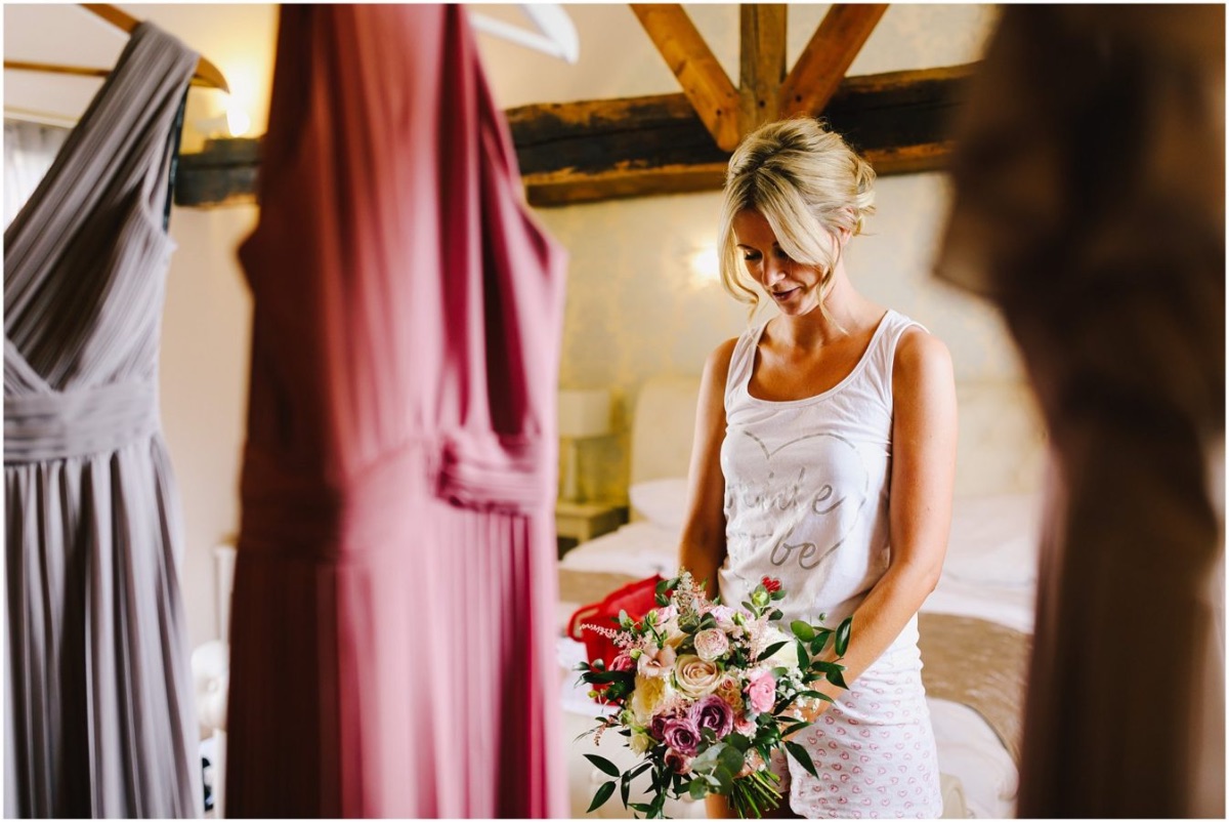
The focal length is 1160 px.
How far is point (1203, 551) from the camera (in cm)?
141.8
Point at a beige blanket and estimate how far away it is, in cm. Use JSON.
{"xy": [942, 646], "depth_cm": 317.2}
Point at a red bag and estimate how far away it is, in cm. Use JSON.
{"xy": [608, 617], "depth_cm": 213.3}
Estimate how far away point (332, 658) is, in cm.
155.9
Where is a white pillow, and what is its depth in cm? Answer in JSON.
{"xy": [994, 539], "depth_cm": 377.8}
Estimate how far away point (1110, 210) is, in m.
1.410
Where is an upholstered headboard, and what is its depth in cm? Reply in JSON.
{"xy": [979, 447], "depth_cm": 420.4}
